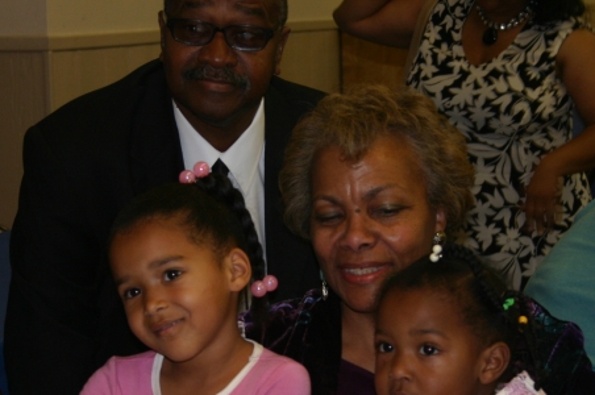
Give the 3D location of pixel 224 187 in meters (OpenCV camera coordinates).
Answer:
(-0.16, -0.02, 2.12)

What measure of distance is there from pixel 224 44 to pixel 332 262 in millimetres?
544

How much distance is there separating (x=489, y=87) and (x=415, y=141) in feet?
5.68

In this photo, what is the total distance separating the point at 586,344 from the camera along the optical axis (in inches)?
89.4

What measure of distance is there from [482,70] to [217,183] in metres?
1.96

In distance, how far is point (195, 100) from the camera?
224cm

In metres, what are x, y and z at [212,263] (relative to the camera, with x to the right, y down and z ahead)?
(-0.16, 0.13, 1.88)

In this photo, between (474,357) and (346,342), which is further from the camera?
(346,342)

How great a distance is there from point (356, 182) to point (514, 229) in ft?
6.27

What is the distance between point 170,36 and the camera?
226cm

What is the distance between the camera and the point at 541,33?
381cm

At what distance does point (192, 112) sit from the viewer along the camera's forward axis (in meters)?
2.28

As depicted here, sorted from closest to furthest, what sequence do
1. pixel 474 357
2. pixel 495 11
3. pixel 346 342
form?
pixel 474 357 < pixel 346 342 < pixel 495 11

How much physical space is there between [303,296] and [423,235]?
1.07ft

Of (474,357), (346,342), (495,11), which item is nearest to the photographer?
(474,357)

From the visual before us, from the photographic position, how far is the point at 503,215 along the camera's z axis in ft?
12.7

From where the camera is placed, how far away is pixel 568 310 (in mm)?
2273

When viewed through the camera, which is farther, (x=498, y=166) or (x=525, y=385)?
(x=498, y=166)

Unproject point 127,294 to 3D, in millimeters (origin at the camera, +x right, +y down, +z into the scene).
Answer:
(-319, 181, 1863)

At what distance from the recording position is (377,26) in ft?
14.0

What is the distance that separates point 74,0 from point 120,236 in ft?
11.6

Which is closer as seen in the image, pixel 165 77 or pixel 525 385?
pixel 525 385

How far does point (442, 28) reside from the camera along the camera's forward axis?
3972mm
